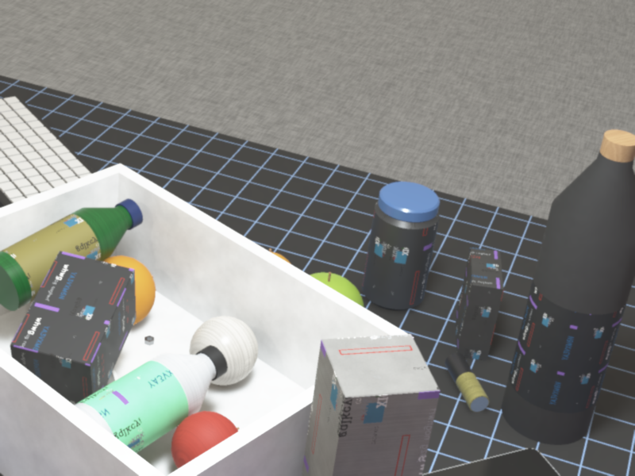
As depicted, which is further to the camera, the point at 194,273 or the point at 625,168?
the point at 194,273

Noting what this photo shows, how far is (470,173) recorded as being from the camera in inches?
118.72

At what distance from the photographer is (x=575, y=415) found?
116.0cm

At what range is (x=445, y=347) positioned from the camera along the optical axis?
129.1 centimetres

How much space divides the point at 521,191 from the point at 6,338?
194.0cm

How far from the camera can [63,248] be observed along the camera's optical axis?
117.7 centimetres

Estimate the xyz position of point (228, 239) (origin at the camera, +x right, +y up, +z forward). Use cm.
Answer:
(-8.8, -0.2, 120.2)

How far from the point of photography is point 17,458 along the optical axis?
1029 millimetres

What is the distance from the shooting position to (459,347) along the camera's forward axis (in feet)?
4.175

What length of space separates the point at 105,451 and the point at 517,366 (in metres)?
0.428

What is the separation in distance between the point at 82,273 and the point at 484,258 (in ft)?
1.390

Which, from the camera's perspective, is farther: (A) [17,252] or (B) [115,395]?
(A) [17,252]

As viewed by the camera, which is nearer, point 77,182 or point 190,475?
point 190,475

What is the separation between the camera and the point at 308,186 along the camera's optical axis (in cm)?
155.2

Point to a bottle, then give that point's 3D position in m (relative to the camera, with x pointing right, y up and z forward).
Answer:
(575, 300), at (0.231, -0.056, 1.090)

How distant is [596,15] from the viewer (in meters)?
4.085

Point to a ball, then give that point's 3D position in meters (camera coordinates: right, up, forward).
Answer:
[230,345], at (-0.082, -0.102, 1.152)

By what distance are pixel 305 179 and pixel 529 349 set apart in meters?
0.506

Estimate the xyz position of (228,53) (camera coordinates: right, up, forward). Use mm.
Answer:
(-254, 525, 3467)
